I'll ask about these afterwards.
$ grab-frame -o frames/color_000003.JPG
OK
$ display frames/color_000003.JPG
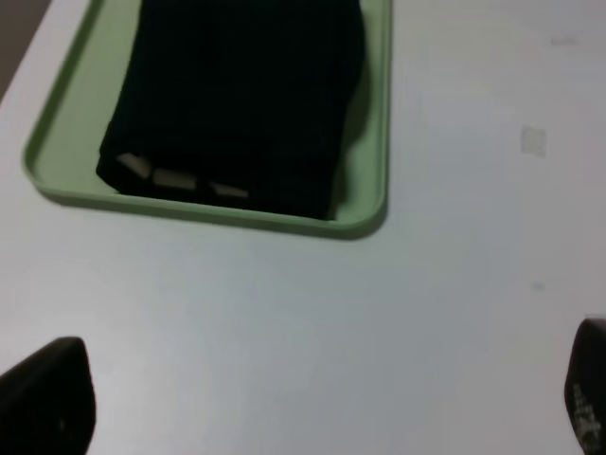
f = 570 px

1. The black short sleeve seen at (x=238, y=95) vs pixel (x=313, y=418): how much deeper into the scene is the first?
Around 6.4 cm
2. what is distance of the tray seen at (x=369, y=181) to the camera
Around 43.8 cm
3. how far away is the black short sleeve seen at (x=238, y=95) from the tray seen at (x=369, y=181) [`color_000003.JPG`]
Around 11.7 cm
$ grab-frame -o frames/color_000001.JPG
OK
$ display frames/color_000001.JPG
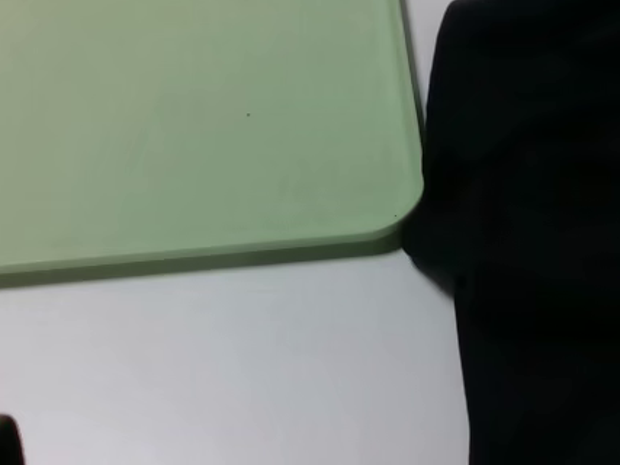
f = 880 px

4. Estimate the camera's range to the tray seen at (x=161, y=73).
Around 47.7 cm
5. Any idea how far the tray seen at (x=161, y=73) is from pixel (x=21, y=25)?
Around 9.1 cm
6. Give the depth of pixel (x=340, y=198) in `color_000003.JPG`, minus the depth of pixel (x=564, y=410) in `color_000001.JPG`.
7.0 cm
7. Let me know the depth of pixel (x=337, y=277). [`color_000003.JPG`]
Around 39.6 cm
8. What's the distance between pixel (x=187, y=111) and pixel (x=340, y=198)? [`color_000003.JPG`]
Around 12.6 cm
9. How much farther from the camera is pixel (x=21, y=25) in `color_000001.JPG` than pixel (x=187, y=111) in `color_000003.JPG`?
11.0 cm
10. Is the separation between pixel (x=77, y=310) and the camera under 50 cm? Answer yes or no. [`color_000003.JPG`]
Yes
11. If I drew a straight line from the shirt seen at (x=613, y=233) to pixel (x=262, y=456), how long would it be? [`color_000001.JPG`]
Around 18.1 cm
